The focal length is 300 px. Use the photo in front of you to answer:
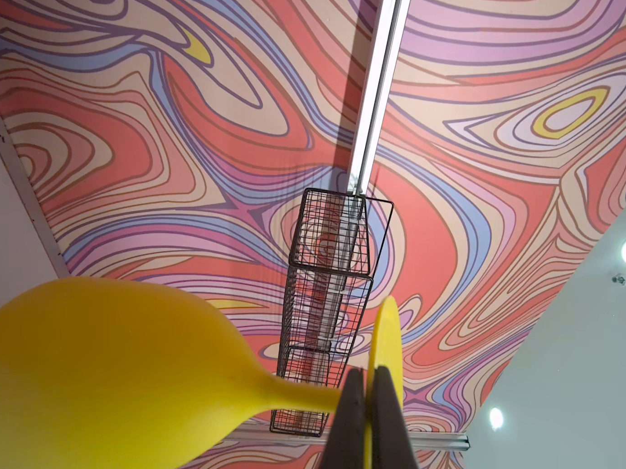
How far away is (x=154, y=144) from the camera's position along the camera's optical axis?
463 mm

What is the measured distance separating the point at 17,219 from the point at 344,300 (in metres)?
0.510

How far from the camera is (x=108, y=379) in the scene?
126mm

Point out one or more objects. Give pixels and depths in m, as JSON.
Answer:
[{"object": "bowl", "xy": [86, 381], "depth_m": 0.126}]

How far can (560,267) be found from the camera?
55.5 centimetres

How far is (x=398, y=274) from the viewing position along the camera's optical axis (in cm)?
58.9

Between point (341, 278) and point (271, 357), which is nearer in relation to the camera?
point (341, 278)

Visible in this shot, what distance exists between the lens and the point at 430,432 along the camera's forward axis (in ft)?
3.052

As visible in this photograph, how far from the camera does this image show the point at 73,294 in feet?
0.481

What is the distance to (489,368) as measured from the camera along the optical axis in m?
0.762

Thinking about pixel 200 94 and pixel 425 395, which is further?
pixel 425 395

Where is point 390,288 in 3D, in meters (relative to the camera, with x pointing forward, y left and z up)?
(0.614, -0.162, -0.102)

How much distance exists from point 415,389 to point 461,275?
394mm

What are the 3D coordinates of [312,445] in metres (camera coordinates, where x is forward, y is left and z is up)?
(0.920, -0.005, -0.565)

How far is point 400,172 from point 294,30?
0.234 m

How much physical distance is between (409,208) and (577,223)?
31.9 cm

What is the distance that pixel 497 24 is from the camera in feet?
1.074

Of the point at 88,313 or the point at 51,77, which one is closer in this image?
the point at 88,313
